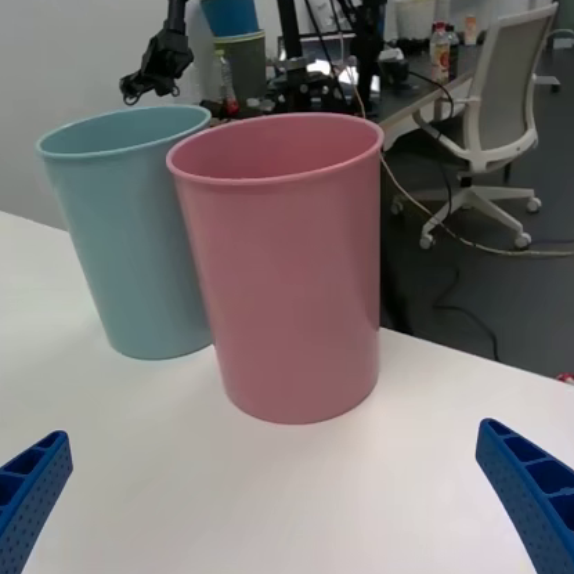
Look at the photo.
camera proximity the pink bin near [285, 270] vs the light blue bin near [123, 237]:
the pink bin
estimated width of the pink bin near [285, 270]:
5.7 in
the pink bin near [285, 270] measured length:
10.4 in
